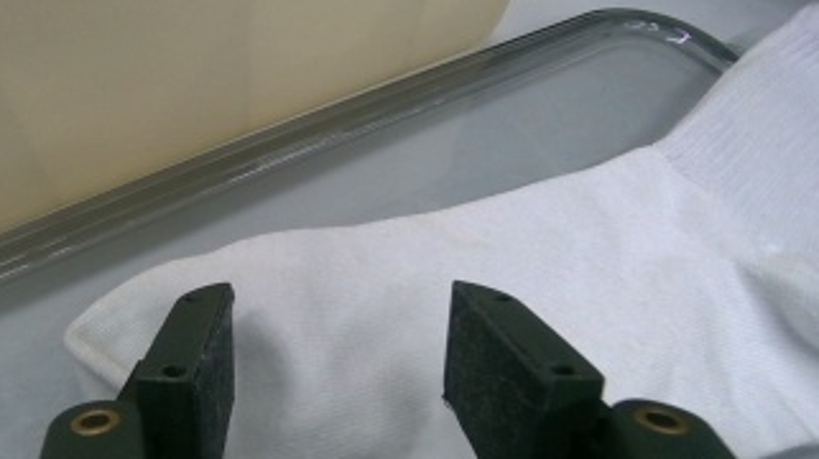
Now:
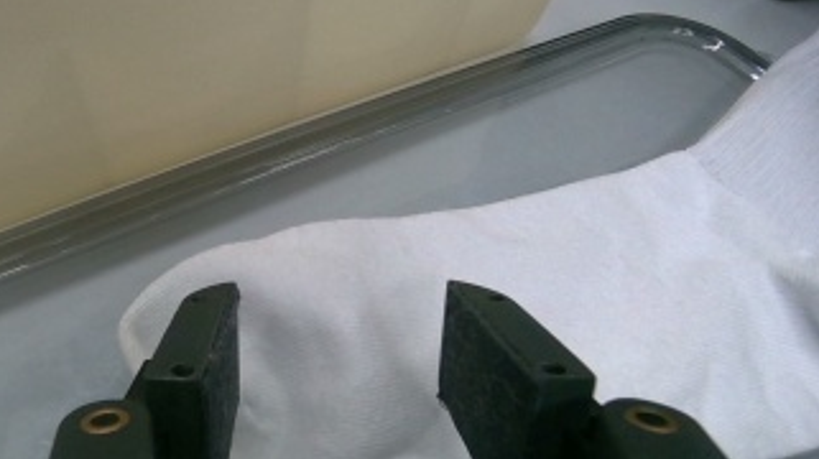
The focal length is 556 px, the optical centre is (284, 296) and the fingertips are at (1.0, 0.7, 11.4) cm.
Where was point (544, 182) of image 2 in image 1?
[506, 183]
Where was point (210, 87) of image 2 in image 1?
[155, 101]
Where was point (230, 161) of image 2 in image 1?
[184, 174]
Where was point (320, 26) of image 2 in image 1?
[266, 34]
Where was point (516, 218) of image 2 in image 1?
[477, 221]
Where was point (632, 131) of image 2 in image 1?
[597, 128]
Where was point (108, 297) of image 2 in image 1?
[53, 320]
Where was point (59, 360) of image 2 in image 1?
[2, 387]
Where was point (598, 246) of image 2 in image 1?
[561, 247]
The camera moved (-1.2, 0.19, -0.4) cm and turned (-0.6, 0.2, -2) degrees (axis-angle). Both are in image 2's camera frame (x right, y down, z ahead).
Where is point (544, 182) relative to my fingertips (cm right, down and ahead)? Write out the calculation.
Same point in image 1: (506, 183)
Lens distortion: small
Corrected for the turn = (506, 183) rotated by (0.6, -0.2, 2) degrees = (508, 185)
Shift in x = 508 - 544 = -36 px
Pixels from centre = 508 - 284 = 224 px
Depth = (focal length * move right - pixels from centre * move ahead) / shift = (556 * (-1.2) - 224 * (-0.4)) / (-36) = (-667.2 - (-89.6)) / (-36) = -577.6 / (-36) = 16.0 cm
Right of the camera = (x - centre x) * depth / focal length = (544 - 284) * 16.0 / 556 = 7.5 cm
Down from the camera = (y - centre y) * depth / focal length = (182 - 296) * 16.0 / 556 = -3.3 cm
Offset = (right, down, depth) - fingertips = (7.5, -3.3, 16.0) - (1.0, 0.7, 11.4) = (6.5, -4.0, 4.6) cm
Between the fingers? no
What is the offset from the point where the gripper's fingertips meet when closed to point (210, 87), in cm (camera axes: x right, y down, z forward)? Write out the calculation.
Same point in image 1: (155, 101)
Lens distortion: small
Corrected for the turn = (155, 101) rotated by (0.6, -0.2, 2) degrees = (159, 90)
Shift in x = 159 - 210 = -51 px
Pixels from centre = 159 - 284 = -125 px
Depth = (focal length * move right - pixels from centre * move ahead) / shift = (556 * (-1.2) - (-125) * (-0.4)) / (-51) = (-667.2 - 50) / (-51) = -717.2 / (-51) = 14.1 cm
Right of the camera = (x - centre x) * depth / focal length = (210 - 284) * 14.1 / 556 = -1.9 cm
Down from the camera = (y - centre y) * depth / focal length = (87 - 296) * 14.1 / 556 = -5.3 cm
Offset = (right, down, depth) - fingertips = (-1.9, -5.3, 14.1) - (1.0, 0.7, 11.4) = (-2.9, -6.0, 2.7) cm
Between the fingers? no
